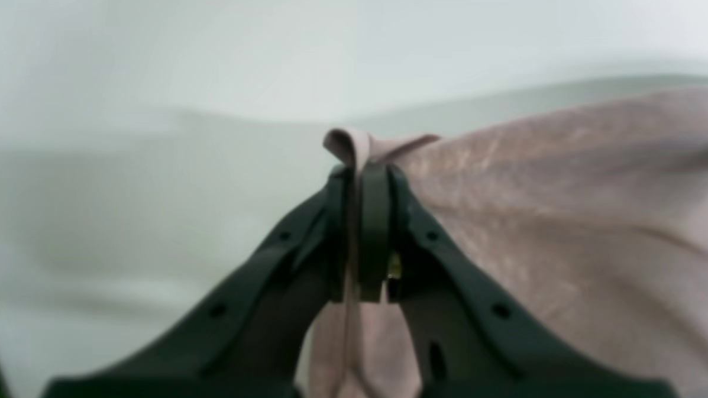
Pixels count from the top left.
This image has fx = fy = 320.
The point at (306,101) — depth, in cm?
16.0 cm

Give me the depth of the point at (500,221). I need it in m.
0.149 m

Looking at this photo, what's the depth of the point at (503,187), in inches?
5.8 in

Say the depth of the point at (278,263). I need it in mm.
73 mm

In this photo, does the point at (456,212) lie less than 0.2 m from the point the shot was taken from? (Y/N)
Y

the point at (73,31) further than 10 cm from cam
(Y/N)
Y

